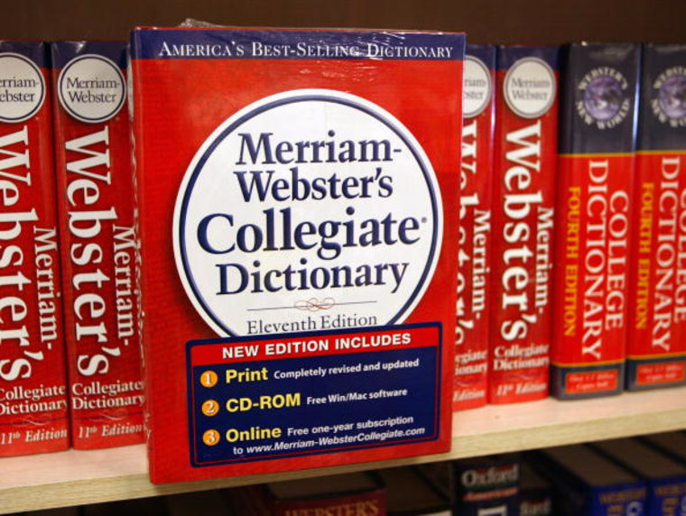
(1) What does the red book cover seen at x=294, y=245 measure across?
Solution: 0.181 m
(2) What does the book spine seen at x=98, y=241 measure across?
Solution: 0.044 m
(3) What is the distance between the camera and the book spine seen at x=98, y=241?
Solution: 0.721 m
